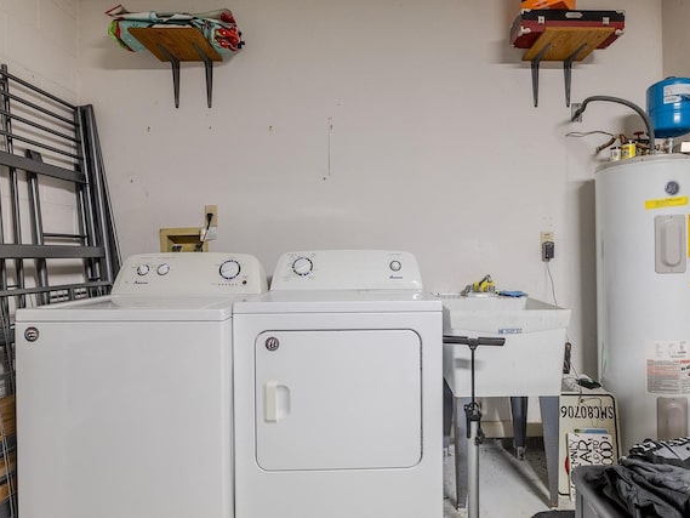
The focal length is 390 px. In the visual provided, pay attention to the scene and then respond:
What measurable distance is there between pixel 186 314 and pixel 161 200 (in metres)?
1.20

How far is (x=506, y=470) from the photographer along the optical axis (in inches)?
74.4

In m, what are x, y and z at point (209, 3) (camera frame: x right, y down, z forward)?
(-0.73, -1.38, 2.13)

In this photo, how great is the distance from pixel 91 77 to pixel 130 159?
1.62 feet

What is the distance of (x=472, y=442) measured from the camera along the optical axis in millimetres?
1406

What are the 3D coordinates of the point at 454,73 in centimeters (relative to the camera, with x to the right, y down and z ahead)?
(59, -100, 212)

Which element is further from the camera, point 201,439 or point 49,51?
point 49,51

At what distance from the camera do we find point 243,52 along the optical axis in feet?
7.00

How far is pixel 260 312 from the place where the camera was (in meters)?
1.26

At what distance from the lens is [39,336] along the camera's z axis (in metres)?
1.20

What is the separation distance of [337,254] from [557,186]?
49.9 inches

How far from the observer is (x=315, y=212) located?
2140 mm

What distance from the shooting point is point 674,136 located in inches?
72.5

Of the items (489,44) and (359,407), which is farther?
(489,44)

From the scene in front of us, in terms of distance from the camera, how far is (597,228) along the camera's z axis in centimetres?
187

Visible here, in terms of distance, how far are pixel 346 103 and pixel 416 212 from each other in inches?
27.6

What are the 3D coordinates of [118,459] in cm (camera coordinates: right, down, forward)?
(-69, 61, 119)

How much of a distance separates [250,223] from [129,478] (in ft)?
4.23

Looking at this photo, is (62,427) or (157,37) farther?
(157,37)

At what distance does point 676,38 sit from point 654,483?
2167 mm

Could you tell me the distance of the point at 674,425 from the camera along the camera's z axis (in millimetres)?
1645
